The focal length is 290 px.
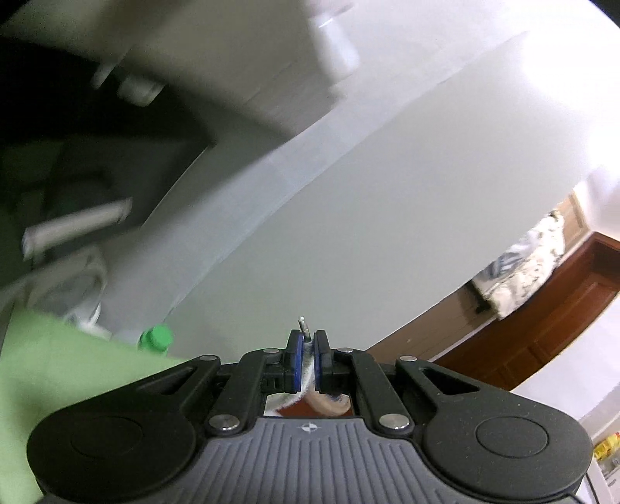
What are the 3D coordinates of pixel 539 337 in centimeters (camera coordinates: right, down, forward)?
(164.2, 48.6, 154.2)

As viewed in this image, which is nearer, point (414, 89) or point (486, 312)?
point (414, 89)

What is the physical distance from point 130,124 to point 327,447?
303 mm

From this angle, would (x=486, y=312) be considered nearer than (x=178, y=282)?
No

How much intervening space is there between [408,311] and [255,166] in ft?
1.105

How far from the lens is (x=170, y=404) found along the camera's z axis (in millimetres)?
62

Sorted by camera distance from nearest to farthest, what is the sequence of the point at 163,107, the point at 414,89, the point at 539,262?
the point at 163,107, the point at 414,89, the point at 539,262

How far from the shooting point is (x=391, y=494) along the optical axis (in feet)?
0.124

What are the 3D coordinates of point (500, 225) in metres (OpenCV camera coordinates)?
(0.304, -0.072, 0.388)

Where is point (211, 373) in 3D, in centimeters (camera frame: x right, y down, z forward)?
(-3.2, 3.3, 8.4)

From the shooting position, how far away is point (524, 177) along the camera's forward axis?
0.354 meters

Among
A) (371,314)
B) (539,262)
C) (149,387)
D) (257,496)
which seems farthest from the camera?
(539,262)

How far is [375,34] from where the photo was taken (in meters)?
0.317

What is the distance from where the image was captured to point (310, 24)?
121 millimetres

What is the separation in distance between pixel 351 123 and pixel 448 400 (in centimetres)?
39.5

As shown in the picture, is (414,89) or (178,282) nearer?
(414,89)

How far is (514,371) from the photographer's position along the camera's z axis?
155.2 cm

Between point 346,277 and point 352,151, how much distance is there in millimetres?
193

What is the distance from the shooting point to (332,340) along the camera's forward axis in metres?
0.493

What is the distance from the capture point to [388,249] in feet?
1.405

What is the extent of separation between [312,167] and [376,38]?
0.234 meters

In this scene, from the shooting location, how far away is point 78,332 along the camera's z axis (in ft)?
0.983

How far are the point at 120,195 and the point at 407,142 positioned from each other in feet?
1.249
